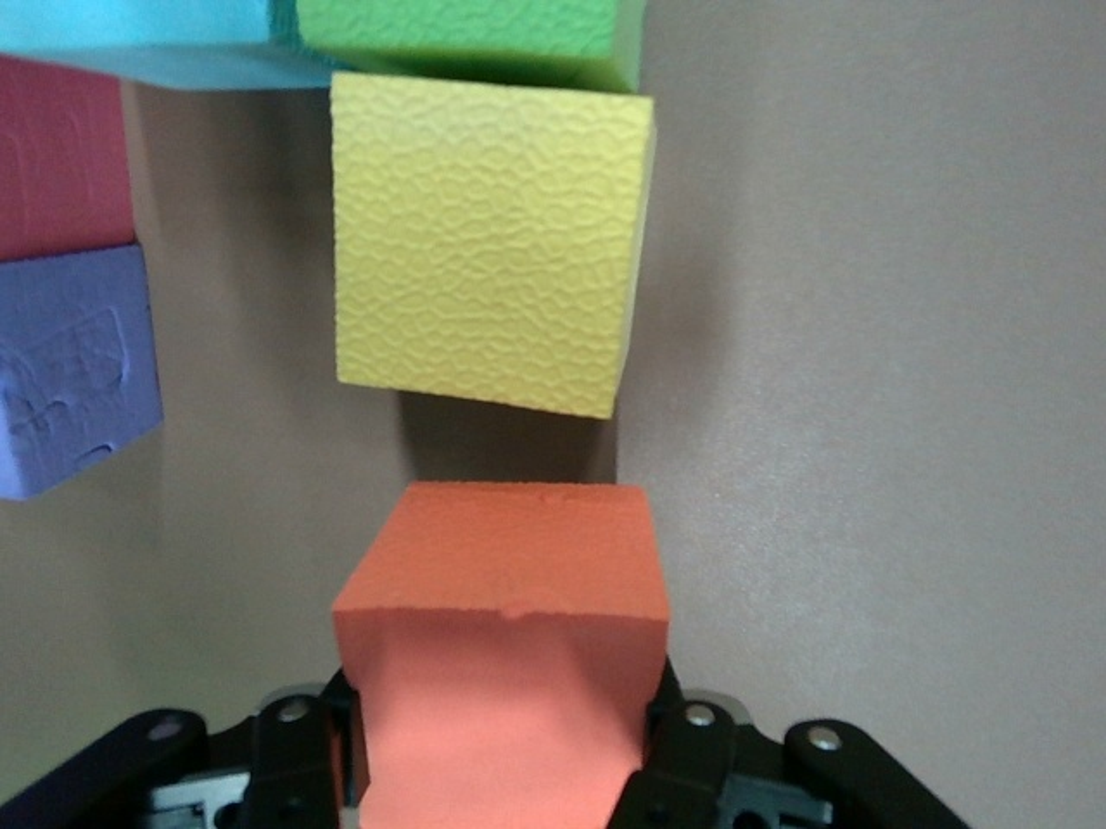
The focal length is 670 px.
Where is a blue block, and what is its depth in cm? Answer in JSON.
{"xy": [78, 367], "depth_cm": 19.3}
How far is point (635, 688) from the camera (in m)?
0.12
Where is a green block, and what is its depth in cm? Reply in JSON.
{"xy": [574, 44], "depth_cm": 12.2}
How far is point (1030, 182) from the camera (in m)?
0.17
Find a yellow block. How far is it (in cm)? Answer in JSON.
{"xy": [489, 202], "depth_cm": 13.1}
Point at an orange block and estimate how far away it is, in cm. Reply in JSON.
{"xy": [502, 617], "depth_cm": 11.5}
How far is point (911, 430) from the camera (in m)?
0.20
